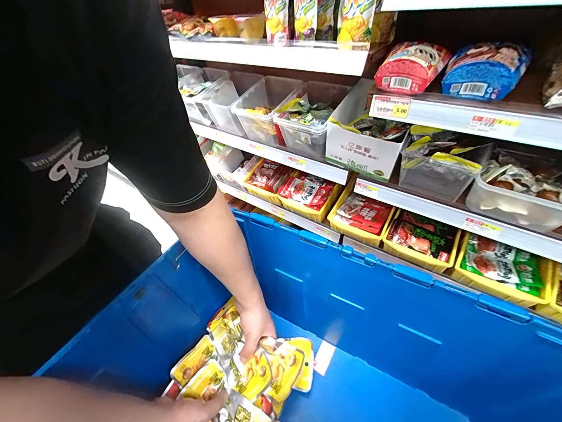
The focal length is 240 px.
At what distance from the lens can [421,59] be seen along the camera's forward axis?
1.453ft

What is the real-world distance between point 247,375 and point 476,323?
0.382 metres

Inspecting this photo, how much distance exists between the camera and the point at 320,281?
44.2 centimetres

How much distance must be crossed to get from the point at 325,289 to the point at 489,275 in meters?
0.484

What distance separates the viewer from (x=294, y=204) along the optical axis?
2.777 ft

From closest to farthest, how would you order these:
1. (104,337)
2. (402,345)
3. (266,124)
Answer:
(104,337), (402,345), (266,124)

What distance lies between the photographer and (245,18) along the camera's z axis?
605 millimetres

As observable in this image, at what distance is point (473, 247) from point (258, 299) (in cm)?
66.8

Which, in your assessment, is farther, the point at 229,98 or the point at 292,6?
the point at 229,98

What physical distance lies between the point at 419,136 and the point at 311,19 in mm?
348

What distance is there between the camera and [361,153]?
1.899ft

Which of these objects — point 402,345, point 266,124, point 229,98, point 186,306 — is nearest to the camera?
point 402,345

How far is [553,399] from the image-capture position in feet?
1.031

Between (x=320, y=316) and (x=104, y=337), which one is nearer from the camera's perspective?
(x=104, y=337)

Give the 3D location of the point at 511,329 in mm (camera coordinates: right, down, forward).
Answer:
(288, 148, 300)

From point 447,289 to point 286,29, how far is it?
2.035 ft

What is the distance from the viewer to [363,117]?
0.547 metres

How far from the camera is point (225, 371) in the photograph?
45.9 centimetres

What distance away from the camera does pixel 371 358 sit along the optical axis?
50.3 cm

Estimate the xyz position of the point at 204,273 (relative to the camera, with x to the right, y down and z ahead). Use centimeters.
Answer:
(-15.2, 12.4, 47.8)

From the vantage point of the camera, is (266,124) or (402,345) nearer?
(402,345)

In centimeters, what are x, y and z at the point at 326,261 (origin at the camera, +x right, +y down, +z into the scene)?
(7.7, 8.4, 40.4)

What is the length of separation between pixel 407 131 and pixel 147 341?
66.6 centimetres
